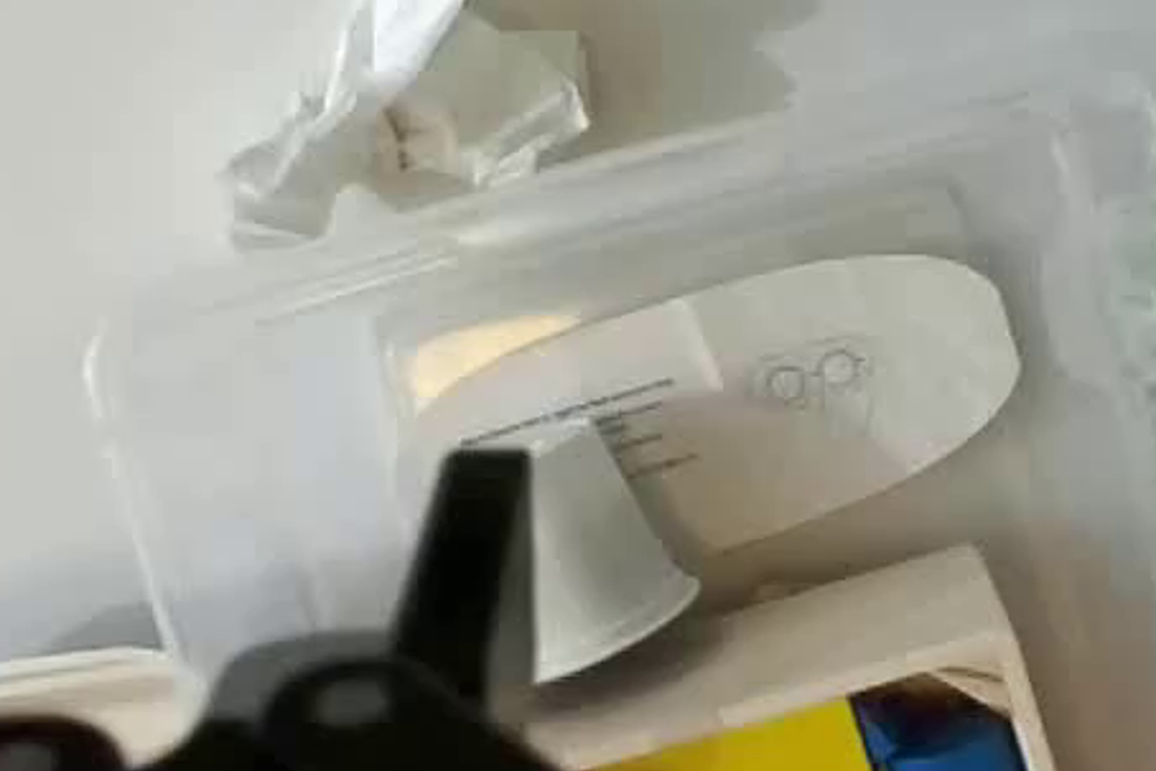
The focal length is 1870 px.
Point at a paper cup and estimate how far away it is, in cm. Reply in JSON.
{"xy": [612, 581], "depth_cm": 40.5}
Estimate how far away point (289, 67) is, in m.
0.434
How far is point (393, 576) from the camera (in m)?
0.453
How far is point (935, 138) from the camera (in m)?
0.435
